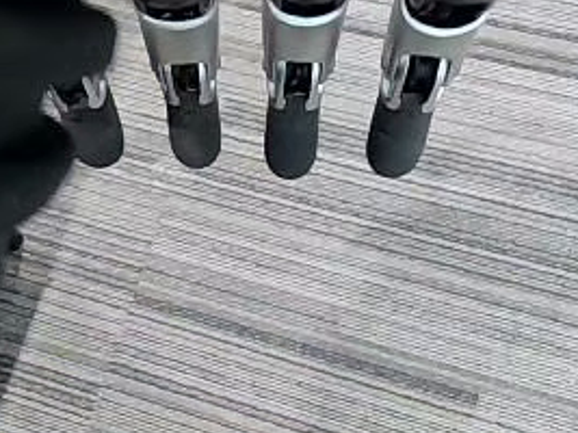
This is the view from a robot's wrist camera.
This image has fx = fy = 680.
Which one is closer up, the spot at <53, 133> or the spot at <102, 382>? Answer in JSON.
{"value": "spot at <53, 133>"}
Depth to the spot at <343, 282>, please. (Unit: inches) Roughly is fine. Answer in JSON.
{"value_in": 24}
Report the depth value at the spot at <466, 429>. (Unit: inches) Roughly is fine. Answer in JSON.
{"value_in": 22}
